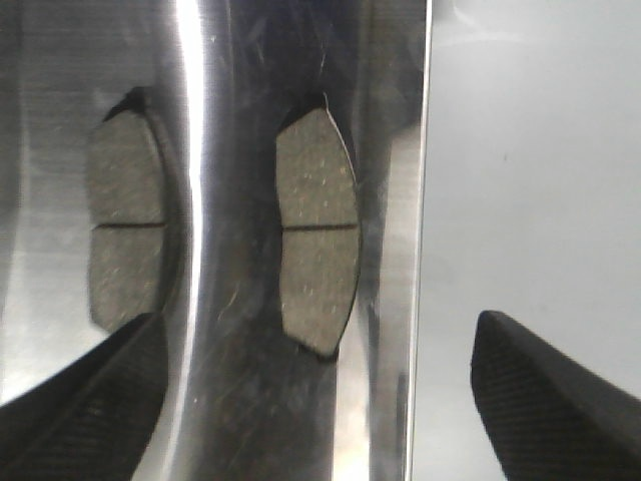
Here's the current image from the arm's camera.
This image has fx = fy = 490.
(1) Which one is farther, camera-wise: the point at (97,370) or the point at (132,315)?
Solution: point at (132,315)
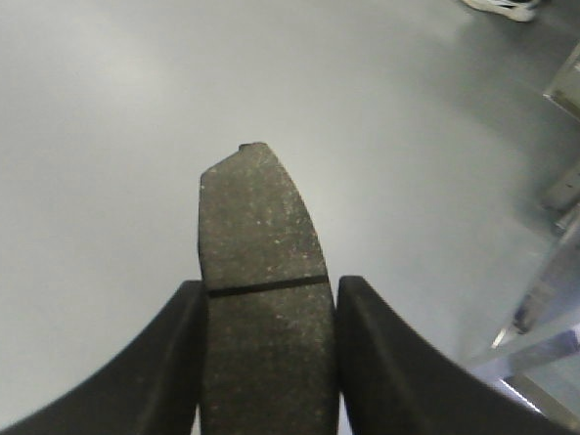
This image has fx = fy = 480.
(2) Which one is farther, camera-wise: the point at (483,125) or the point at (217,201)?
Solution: point at (483,125)
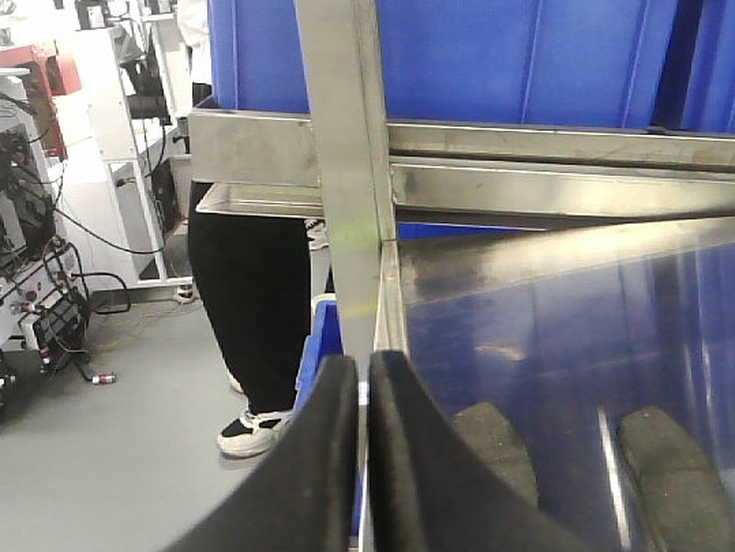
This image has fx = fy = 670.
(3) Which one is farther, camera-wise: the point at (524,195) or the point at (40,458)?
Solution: point at (40,458)
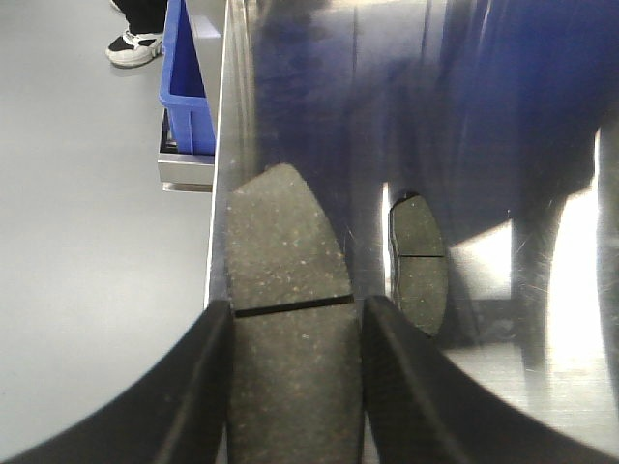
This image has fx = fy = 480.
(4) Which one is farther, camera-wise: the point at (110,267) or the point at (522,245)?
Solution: point at (110,267)
